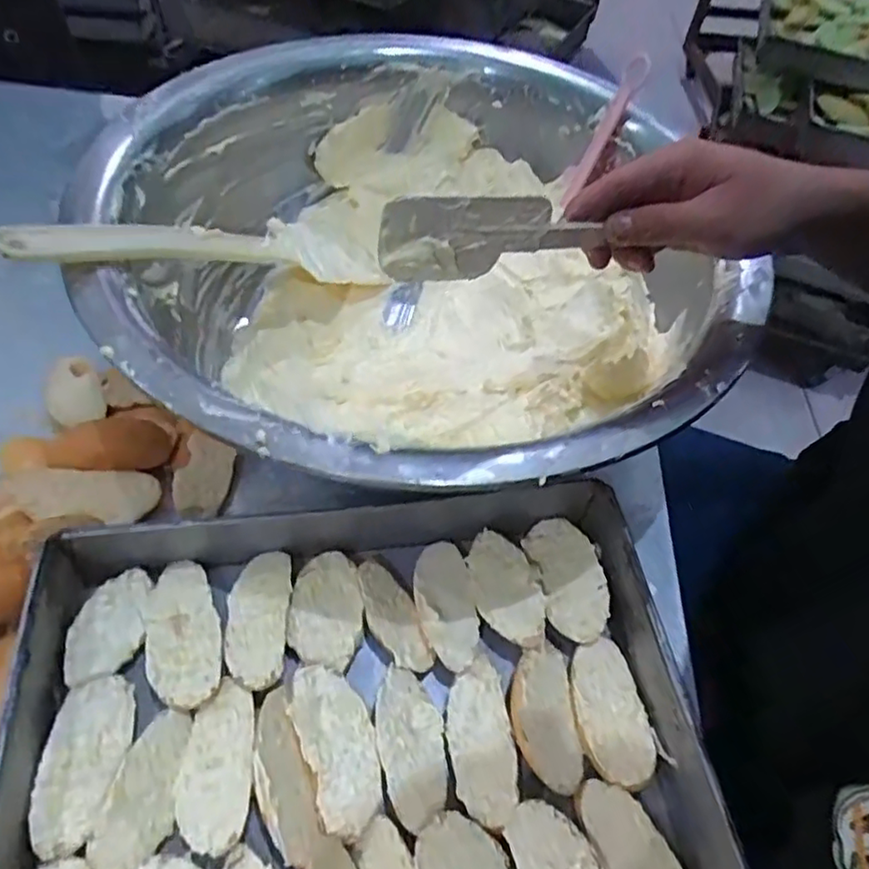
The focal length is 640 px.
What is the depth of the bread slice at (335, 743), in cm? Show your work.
Endpoints: (306, 666), (358, 837)
Actual size ~ 10.5 cm
Size in the image = sqrt((358 - 306)**2 + (837 - 666)**2) = 179 px
Distance = focal length * actual size / size in the image = 640 * 10.5 / 179 = 37.5 cm
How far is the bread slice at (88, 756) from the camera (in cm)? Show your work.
Endpoints: (120, 674), (37, 856)
Actual size ~ 11.0 cm
Size in the image = sqrt((120 - 37)**2 + (856 - 674)**2) = 200 px
Distance = focal length * actual size / size in the image = 640 * 11.0 / 200 = 35.2 cm
